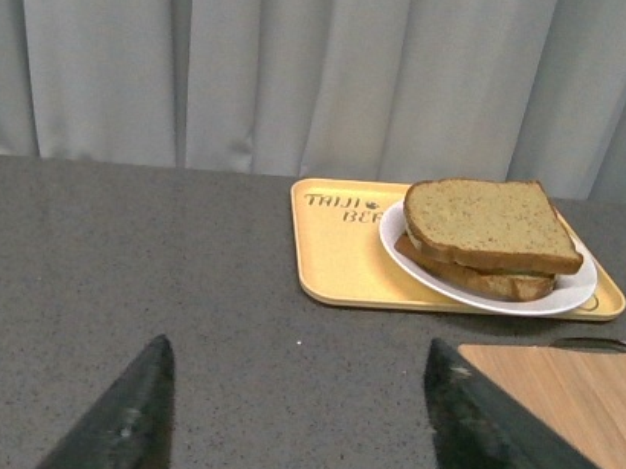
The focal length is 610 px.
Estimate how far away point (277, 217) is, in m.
0.682
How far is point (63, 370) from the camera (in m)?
0.464
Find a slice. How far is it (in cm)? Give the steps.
Location: (486, 226)
Endpoints: (407, 222), (565, 229)
Size in pixels = √((565 - 407)² + (229 - 222)²) = 158 px
Actual size ≈ 14.5 cm
Distance from the camera = focal length · actual size / size in pixels = 610 · 14.5 / 158 = 56.0 cm
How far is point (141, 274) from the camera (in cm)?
57.6
